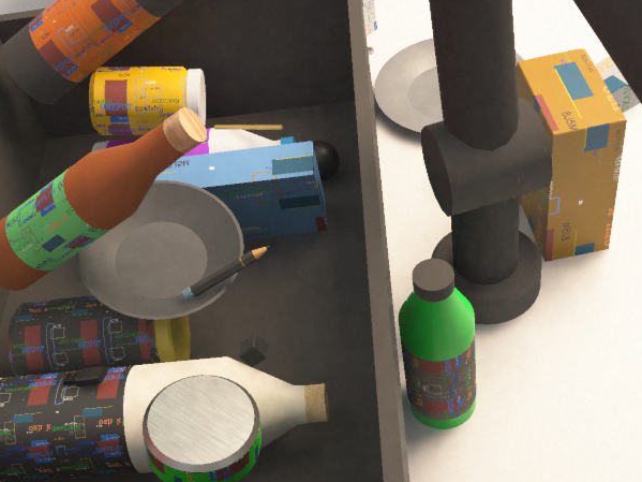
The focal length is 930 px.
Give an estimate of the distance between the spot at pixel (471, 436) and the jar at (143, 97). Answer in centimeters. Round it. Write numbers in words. forty-five centimetres
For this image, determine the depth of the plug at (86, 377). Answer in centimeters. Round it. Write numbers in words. seventy-four centimetres
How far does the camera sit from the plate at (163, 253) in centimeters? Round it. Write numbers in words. eighty-three centimetres
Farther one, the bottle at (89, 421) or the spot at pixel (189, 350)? the spot at pixel (189, 350)
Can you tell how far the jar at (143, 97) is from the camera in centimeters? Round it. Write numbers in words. ninety-two centimetres
